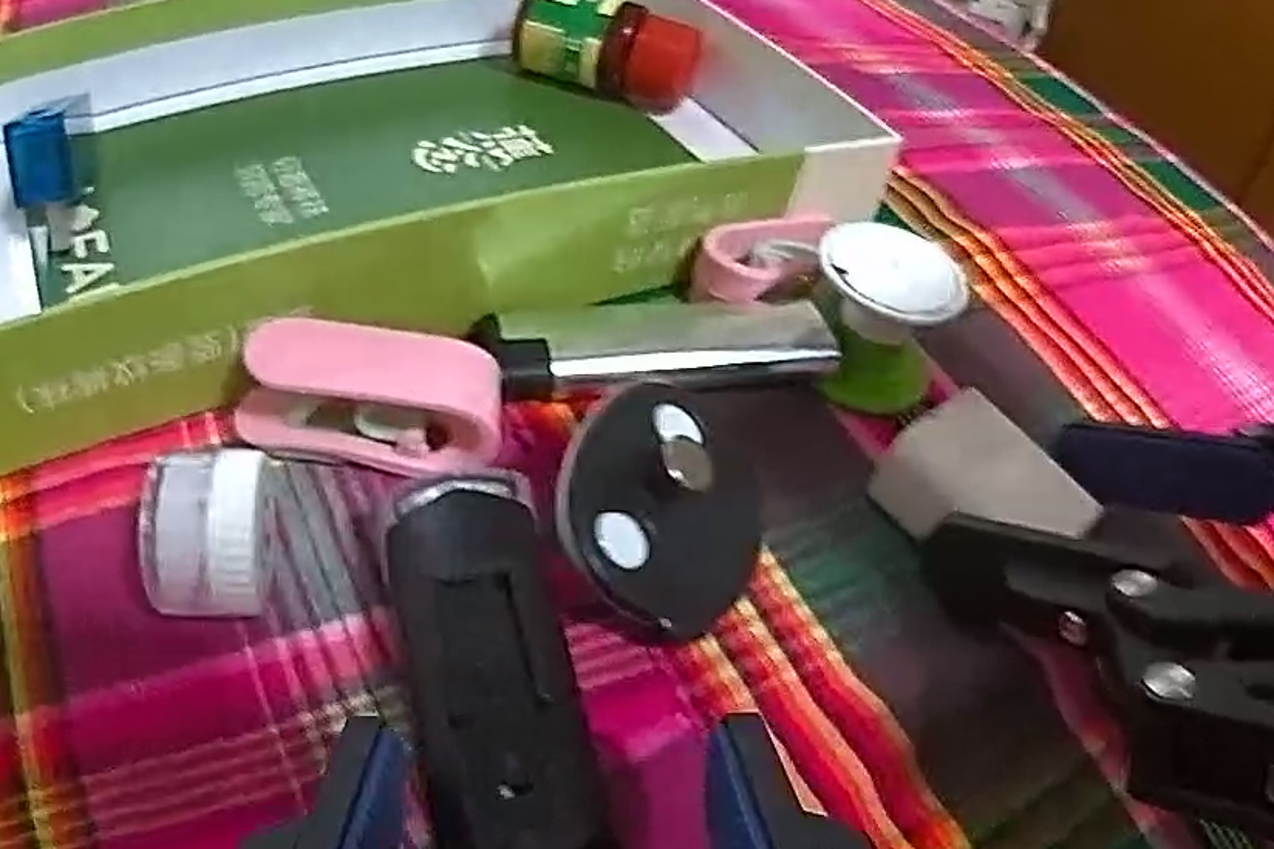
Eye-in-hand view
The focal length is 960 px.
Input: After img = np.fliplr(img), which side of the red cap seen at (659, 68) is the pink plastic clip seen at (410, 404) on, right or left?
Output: right
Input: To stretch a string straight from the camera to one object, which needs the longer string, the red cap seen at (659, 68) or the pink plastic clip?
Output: the red cap
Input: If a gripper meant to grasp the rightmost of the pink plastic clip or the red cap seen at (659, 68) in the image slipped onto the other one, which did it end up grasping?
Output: the pink plastic clip
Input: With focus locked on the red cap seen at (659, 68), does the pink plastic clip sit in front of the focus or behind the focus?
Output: in front of the focus
